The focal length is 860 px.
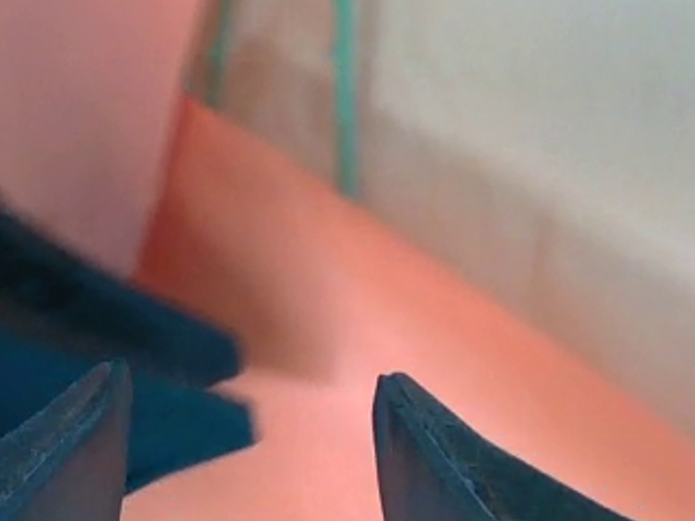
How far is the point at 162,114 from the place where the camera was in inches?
11.12

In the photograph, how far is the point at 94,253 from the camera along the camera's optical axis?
29.0 cm

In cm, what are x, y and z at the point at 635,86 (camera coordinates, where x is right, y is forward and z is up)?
(7.7, 23.9, 4.7)

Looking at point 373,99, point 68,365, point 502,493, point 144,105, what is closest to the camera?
point 502,493

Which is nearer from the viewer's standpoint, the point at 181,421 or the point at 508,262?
the point at 181,421

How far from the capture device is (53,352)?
0.608ft

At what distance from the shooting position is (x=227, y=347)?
0.247 m

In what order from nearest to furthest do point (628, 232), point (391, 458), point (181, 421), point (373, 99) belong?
1. point (391, 458)
2. point (181, 421)
3. point (628, 232)
4. point (373, 99)

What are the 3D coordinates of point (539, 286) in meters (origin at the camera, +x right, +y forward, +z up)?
(0.053, 0.247, -0.007)

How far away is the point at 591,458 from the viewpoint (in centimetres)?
23.8

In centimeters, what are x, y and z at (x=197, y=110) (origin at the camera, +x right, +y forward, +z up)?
(-5.0, 27.8, 4.9)

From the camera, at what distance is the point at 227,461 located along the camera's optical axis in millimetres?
275

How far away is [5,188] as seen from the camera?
11.79 inches

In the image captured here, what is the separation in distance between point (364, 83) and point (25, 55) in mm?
128

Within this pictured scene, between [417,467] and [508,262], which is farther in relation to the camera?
[508,262]

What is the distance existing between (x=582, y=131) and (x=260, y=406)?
0.126 meters

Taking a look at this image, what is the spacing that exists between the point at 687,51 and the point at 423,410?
0.158 meters

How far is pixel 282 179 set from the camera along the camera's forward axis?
270mm

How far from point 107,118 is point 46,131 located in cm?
2.6

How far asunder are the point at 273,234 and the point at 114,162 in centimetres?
6.4

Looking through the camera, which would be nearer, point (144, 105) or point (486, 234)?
point (486, 234)

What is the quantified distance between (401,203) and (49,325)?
0.112 meters

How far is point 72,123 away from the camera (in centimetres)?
29.2
